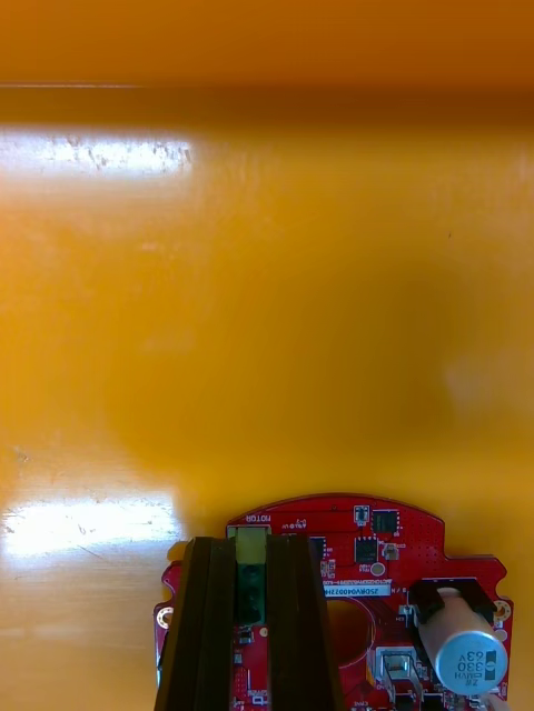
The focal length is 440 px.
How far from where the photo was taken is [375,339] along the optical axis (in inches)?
3.86

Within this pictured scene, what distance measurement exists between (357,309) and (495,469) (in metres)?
0.056

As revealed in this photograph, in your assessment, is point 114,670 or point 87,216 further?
point 114,670

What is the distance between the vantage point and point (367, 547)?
0.367 ft

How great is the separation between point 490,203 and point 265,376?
61mm

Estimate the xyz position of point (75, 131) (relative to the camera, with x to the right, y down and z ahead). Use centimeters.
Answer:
(-3.7, -4.3, 8.7)

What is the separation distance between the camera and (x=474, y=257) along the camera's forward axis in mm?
95

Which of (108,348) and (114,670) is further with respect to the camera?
(114,670)

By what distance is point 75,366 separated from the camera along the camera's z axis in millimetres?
99

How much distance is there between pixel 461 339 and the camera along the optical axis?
9.9 centimetres

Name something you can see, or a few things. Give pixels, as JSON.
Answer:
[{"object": "small yellowish component", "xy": [251, 547]}]

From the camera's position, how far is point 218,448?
4.17 inches

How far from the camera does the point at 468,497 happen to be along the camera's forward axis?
11.1 cm

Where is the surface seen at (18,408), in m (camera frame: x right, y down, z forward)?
(-0.056, 0.015, 0.102)

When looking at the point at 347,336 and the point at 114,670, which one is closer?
the point at 347,336

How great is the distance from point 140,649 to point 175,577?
1.18 inches

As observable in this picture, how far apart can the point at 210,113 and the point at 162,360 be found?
0.053 m

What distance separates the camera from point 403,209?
92 mm
